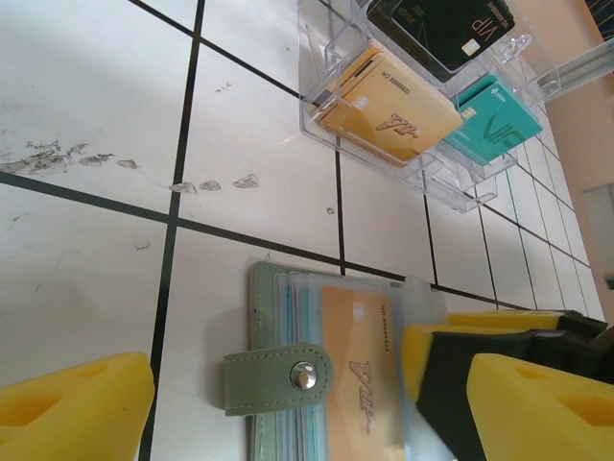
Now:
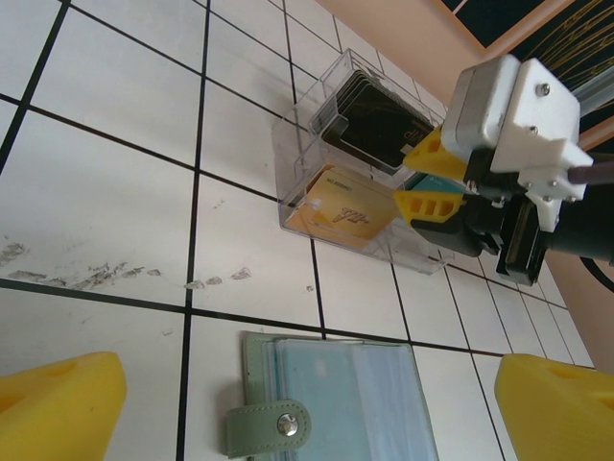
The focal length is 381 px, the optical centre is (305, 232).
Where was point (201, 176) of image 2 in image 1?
[203, 46]
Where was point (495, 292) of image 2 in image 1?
[526, 241]
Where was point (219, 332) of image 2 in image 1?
[213, 253]
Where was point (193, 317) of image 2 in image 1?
[179, 229]
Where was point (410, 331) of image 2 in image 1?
[437, 275]
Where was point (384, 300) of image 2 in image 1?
[413, 235]
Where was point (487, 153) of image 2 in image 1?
out of view
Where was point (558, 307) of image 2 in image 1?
[582, 264]
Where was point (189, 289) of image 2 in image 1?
[176, 192]
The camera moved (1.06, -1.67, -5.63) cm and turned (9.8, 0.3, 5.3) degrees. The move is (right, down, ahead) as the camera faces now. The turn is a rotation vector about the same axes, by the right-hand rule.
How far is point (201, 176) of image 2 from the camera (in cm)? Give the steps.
Match in image 1: (203, 46)
Lens distortion: small
Corrected for the turn = (203, 46) rotated by (-9.8, -0.3, -5.3) degrees = (194, 130)
Parallax in y = 130 - 176 = -46 px
Pixels from centre = 130 - 232 = -102 px
Depth = (focal length · move down - pixels from centre · move ahead) / parallax = (381 · (-1.67) - (-102) · (-5.63)) / (-46) = (-636.27 - 574.26) / (-46) = -1210.53 / (-46) = 26.3 cm
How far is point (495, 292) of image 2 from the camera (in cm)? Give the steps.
Match in image 1: (526, 241)
Lens distortion: small
Corrected for the turn = (526, 241) rotated by (-9.8, -0.3, -5.3) degrees = (529, 286)
Parallax in x = 529 - 495 = 34 px
Pixels from centre = 529 - 305 = 224 px
Depth = (focal length · move right - pixels from centre · move ahead) / parallax = (381 · 1.06 - 224 · (-5.63)) / 34 = (403.86 - (-1261.12)) / 34 = 1664.98 / 34 = 49.0 cm
